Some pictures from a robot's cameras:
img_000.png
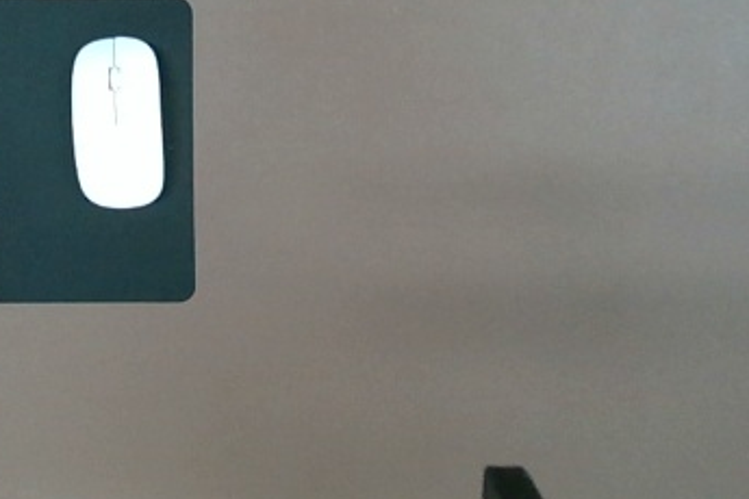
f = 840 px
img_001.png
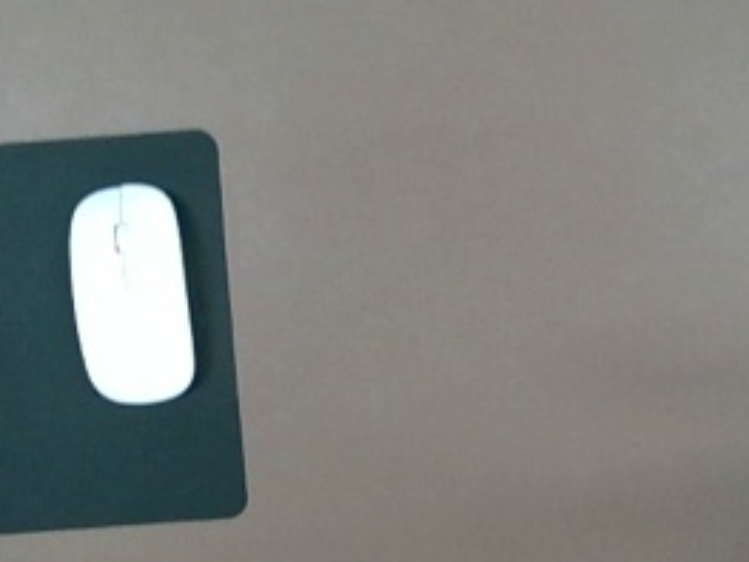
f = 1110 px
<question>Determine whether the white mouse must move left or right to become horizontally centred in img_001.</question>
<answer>right</answer>
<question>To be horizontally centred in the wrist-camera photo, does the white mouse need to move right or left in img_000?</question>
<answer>right</answer>
